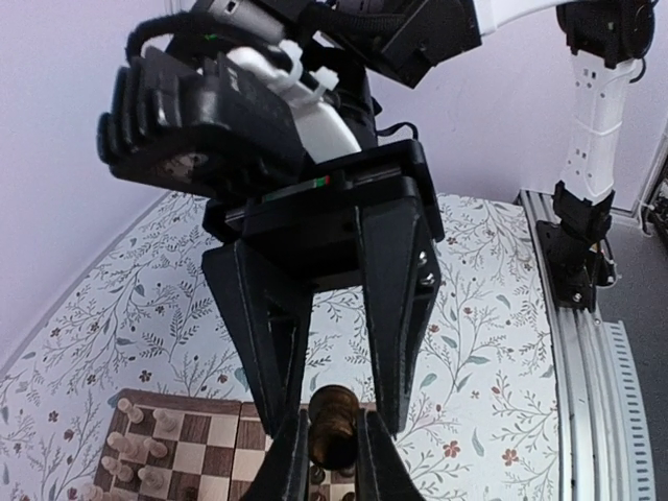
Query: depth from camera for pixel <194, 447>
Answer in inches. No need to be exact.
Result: 11 inches
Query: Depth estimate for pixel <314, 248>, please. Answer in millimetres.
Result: 151 millimetres
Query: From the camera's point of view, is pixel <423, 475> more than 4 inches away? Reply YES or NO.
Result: YES
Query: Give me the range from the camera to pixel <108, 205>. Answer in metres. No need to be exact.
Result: 0.58 metres
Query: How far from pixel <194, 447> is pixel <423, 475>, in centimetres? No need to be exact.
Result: 22 centimetres
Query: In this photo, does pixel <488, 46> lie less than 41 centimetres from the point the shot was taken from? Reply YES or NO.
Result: NO
